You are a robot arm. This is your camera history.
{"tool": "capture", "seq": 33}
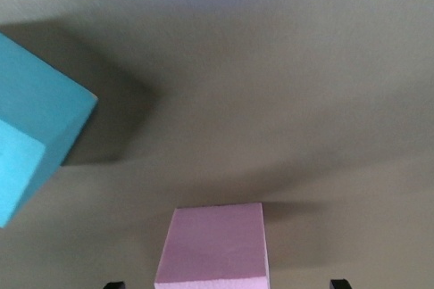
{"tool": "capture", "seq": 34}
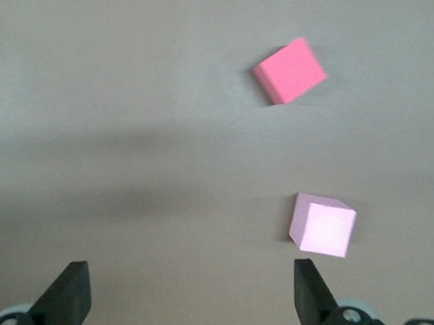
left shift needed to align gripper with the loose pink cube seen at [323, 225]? No
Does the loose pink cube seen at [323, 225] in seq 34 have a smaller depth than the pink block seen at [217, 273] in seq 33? No
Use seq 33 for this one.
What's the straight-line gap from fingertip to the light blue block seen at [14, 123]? 4.6 inches
